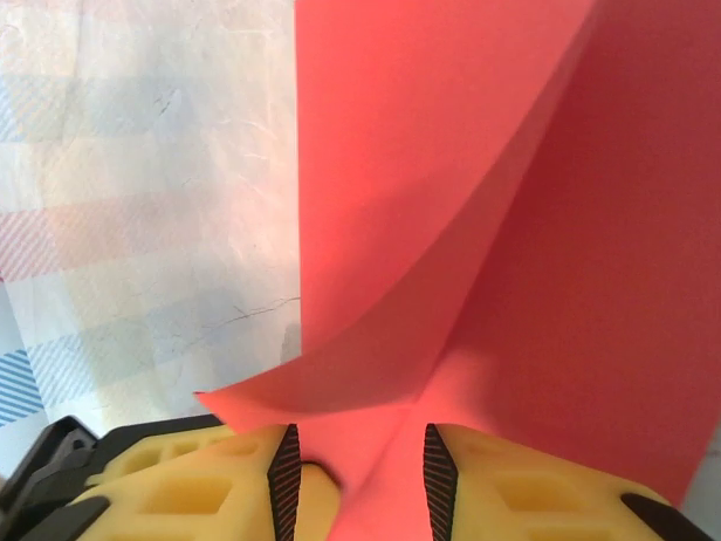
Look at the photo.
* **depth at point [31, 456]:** 5.9 inches
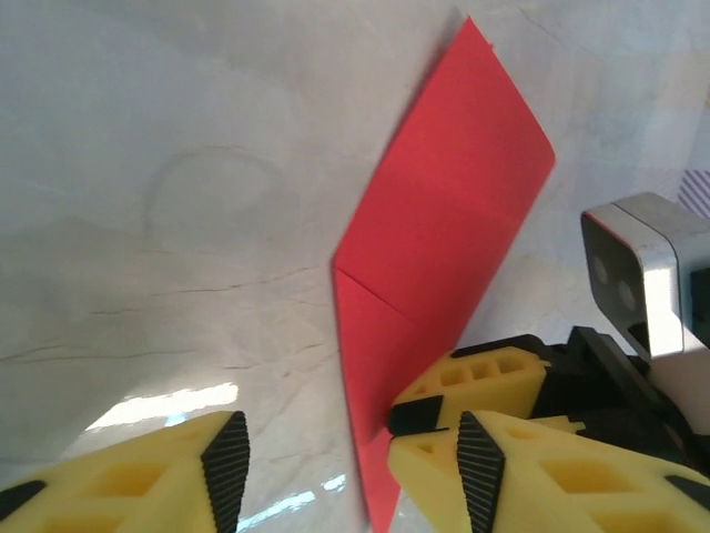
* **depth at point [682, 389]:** 6.0 inches
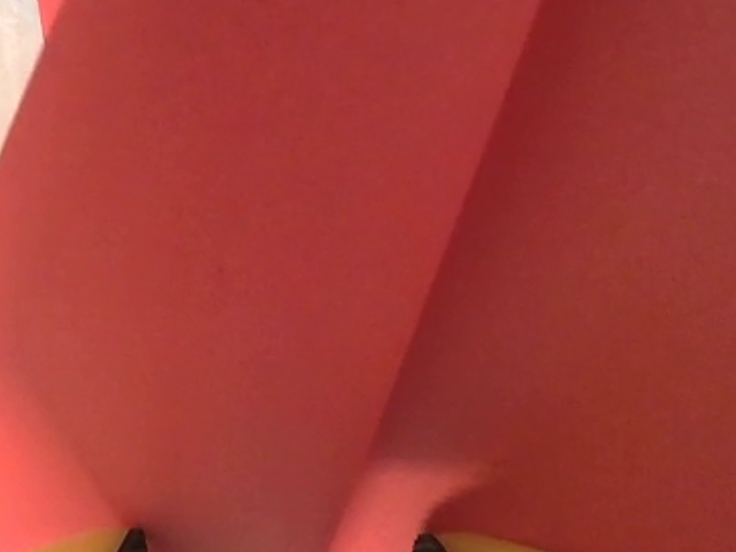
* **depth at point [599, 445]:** 3.0 inches
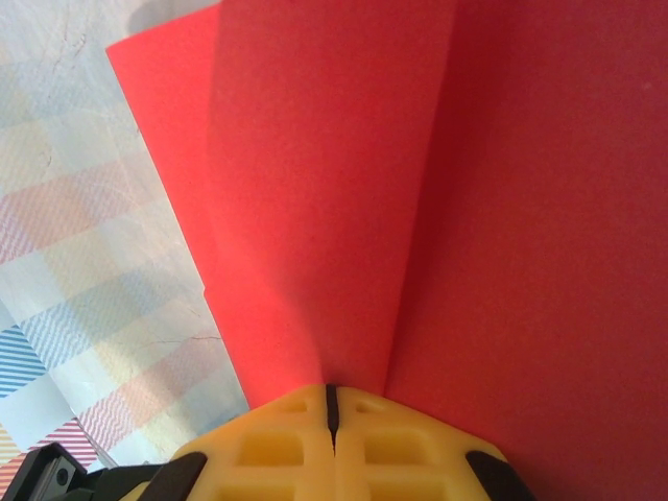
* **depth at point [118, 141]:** 4.2 inches
